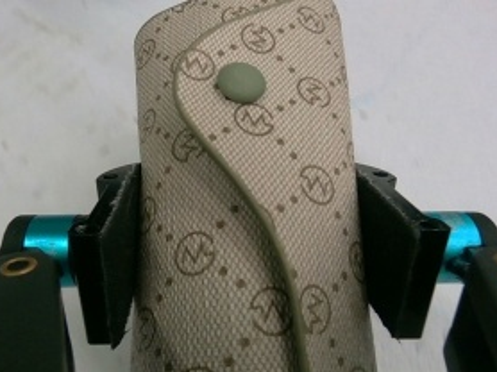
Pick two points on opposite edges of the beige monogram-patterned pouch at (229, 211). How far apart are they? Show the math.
Actual size ≈ 5.1 cm
Endpoints: (142, 211), (356, 211)
Size in pixels = 356 - 142 = 214 px
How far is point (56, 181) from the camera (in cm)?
16.3
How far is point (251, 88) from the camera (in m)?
0.09
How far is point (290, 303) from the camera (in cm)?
7.8
